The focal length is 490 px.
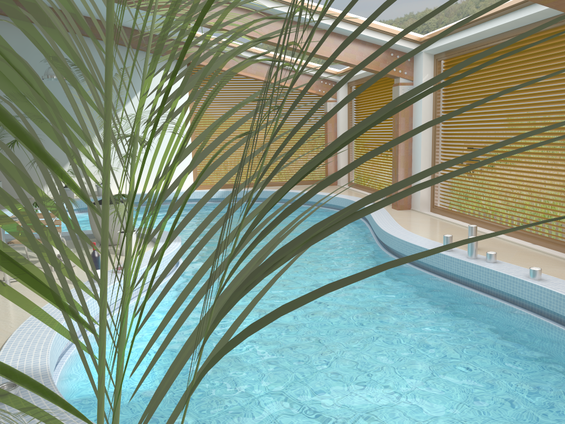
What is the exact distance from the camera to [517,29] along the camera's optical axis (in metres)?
6.94

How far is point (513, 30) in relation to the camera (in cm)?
702

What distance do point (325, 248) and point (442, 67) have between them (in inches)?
168

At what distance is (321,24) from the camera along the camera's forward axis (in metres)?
8.84

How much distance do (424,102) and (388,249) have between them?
3.25 metres

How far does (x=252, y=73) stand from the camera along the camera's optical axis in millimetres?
13888

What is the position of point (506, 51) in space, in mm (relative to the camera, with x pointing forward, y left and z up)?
(7556, -3455, 2484)

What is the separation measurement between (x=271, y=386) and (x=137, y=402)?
0.97 metres

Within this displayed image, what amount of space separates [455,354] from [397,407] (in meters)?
1.02

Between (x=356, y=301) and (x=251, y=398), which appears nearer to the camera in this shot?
(x=251, y=398)

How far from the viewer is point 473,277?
18.7ft

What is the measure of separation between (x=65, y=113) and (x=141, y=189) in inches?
565

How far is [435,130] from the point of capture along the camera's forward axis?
9384 mm

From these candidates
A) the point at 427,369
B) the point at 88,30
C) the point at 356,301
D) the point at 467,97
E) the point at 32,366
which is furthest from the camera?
the point at 467,97

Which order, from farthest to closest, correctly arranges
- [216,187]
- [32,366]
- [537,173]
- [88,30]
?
[537,173] > [32,366] > [216,187] > [88,30]

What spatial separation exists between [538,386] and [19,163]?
3888mm

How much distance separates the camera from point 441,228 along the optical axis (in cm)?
806

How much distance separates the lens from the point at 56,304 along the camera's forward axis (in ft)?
1.05

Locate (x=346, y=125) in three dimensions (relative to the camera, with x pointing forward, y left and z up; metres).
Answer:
(14.31, -1.86, 2.54)

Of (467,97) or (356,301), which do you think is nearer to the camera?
(356,301)

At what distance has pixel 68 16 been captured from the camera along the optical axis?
85cm

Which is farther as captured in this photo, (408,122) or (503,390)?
(408,122)

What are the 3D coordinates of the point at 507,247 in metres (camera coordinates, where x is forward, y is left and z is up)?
(6.69, -3.08, -0.49)
